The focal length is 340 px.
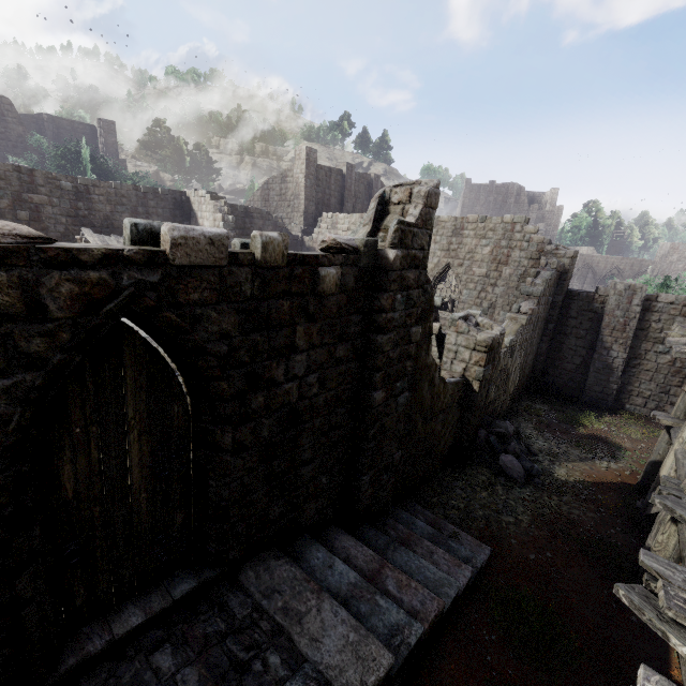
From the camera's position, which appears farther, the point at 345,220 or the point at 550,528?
the point at 345,220

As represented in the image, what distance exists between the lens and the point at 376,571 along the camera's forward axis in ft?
19.3

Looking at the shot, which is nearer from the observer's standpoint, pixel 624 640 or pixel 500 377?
pixel 624 640

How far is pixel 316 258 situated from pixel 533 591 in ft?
26.0

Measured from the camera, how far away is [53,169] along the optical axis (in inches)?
1057

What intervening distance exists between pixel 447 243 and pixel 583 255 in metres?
49.3

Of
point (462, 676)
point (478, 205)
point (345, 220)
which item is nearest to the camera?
point (462, 676)

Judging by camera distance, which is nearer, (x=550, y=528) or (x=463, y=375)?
(x=550, y=528)

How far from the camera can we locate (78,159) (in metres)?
27.7

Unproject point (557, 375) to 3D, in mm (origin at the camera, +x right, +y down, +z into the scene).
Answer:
(11836, 1801, 18891)

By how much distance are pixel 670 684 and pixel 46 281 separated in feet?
23.0

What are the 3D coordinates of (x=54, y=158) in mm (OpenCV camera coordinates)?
(-22489, -14395, 26703)

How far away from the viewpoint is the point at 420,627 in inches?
190

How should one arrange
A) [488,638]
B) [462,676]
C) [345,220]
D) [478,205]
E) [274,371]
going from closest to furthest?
1. [274,371]
2. [462,676]
3. [488,638]
4. [345,220]
5. [478,205]

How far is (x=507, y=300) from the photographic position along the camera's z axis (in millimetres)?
18953

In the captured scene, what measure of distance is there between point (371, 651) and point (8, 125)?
4529 cm

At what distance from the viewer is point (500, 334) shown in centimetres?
1074

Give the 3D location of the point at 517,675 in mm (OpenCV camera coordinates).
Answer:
(2797, 5344, 5508)

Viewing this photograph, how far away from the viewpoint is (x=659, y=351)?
54.5ft

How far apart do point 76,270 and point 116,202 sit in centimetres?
2078

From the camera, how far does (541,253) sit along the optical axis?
17625 millimetres

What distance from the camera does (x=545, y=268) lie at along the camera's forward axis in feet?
53.8

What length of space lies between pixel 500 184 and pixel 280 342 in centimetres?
8374
